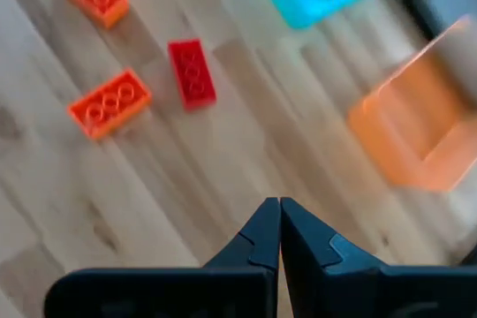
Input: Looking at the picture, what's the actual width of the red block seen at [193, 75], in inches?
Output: ~1.2 inches
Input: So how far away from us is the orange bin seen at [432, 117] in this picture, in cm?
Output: ~37.6 centimetres
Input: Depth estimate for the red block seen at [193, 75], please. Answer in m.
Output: ~0.279 metres
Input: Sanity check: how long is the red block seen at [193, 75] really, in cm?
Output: ~6.7 centimetres
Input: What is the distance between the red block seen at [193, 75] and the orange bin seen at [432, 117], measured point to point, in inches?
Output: ~12.3 inches
